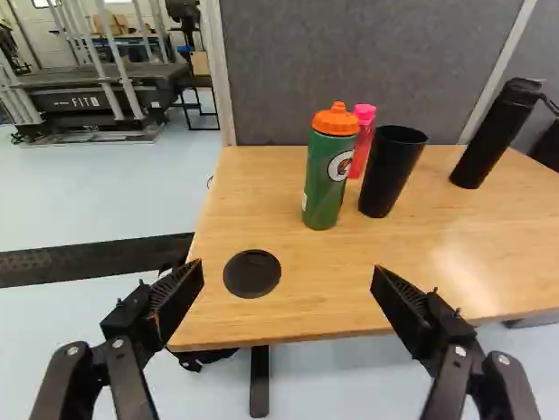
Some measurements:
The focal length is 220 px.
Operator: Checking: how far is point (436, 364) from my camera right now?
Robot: 9.9 cm
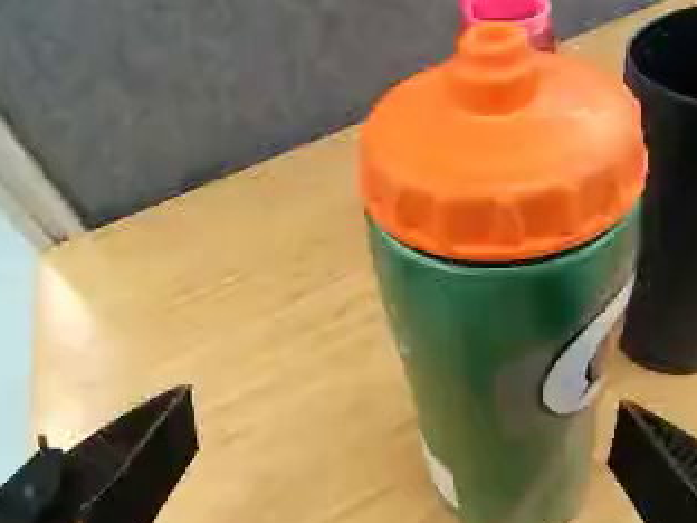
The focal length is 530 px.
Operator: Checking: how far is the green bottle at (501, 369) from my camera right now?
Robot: 13.5 cm
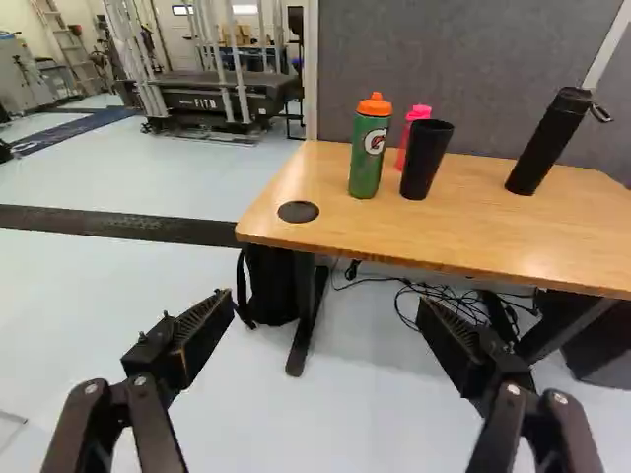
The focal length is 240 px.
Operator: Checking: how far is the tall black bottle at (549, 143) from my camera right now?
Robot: 54.1 cm
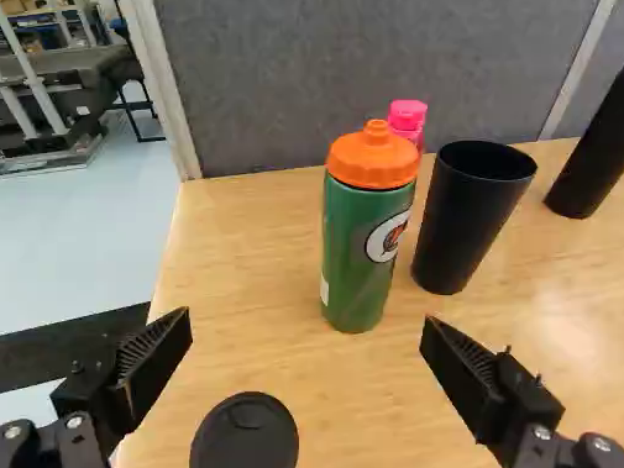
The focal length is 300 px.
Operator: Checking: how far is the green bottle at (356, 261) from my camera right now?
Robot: 25.6 cm
